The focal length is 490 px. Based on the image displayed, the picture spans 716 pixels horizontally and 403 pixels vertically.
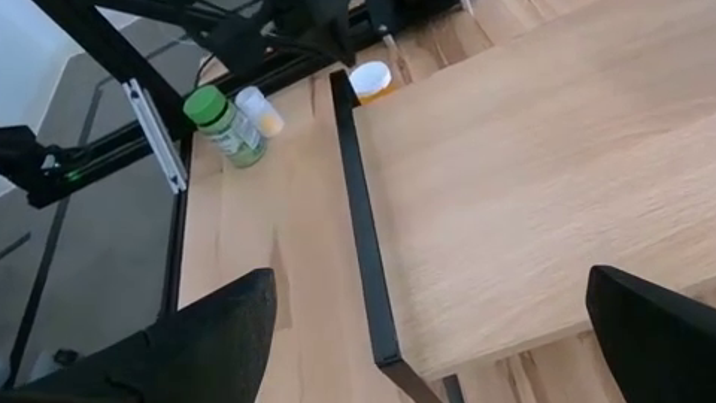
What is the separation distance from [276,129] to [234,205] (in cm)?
10.9

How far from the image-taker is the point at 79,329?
1.893 metres

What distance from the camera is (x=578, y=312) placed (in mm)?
202

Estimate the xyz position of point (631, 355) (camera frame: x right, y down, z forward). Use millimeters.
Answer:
(51, 29, 86)

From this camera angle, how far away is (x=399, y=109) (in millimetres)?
324

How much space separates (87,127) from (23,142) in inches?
94.50

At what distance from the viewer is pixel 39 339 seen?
1.964m

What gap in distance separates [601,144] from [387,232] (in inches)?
4.84

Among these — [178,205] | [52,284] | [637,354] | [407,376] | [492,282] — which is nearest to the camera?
[637,354]

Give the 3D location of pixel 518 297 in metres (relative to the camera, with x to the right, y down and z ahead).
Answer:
(0.074, 0.044, 0.217)

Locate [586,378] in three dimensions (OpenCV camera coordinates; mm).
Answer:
(154, 119, 313)

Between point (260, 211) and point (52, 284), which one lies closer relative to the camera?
point (260, 211)

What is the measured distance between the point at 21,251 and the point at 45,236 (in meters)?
0.145

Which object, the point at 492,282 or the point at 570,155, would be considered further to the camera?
the point at 570,155

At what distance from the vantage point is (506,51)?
31.1 cm

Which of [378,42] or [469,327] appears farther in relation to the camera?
[378,42]

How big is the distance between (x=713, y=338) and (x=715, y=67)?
0.234 metres

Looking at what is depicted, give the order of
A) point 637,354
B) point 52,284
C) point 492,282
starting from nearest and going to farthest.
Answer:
1. point 637,354
2. point 492,282
3. point 52,284

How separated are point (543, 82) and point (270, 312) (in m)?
0.242

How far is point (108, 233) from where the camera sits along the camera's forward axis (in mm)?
2160

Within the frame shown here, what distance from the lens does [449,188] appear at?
26.9 centimetres

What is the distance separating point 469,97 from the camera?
302 mm

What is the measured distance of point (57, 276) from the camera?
2.141 metres
